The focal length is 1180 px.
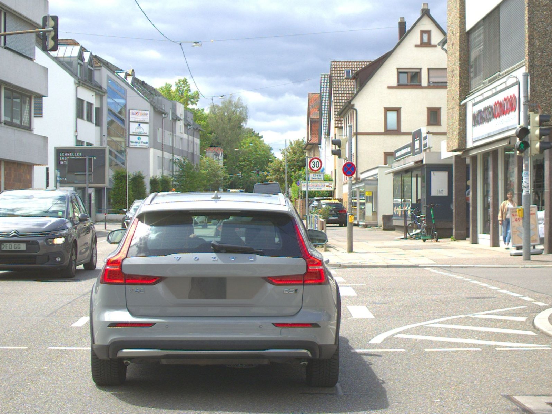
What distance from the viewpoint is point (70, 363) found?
10257mm

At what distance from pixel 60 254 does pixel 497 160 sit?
19.8 m

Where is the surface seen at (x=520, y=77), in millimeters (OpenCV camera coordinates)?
(5863, -3095, 28431)

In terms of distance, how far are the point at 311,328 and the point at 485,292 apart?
981 cm

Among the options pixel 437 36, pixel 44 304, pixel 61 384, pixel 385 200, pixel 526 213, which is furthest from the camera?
pixel 437 36

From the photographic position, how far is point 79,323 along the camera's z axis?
13.4 meters

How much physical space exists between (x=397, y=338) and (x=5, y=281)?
9990 millimetres

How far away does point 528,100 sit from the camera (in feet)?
94.0

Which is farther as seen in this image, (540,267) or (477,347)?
(540,267)

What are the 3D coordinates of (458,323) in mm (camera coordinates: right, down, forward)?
(2065, 1316, 13447)

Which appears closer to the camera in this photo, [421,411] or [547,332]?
[421,411]

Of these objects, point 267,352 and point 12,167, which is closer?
point 267,352

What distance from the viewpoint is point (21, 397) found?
28.3ft

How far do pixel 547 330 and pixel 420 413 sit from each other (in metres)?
4.95

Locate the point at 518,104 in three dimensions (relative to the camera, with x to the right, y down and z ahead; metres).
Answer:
(6.08, -2.54, 29.72)

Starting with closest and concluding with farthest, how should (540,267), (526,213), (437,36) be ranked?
(540,267), (526,213), (437,36)

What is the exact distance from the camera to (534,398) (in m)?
8.78

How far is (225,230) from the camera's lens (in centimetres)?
880

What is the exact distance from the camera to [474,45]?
35.7m

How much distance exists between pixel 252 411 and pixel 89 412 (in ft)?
3.68

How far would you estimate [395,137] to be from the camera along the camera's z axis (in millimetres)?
75699

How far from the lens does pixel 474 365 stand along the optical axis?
10.4 m

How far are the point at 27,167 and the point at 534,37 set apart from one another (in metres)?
37.5
